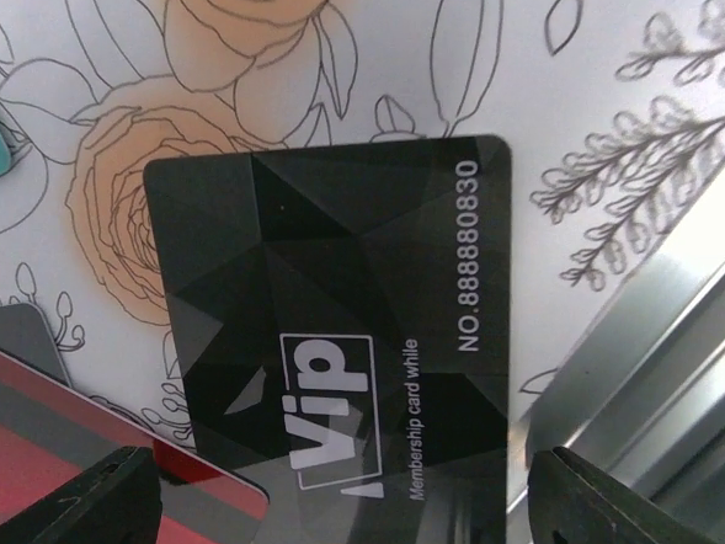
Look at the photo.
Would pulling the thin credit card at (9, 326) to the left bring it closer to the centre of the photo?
No
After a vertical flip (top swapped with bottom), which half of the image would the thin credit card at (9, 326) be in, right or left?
Left
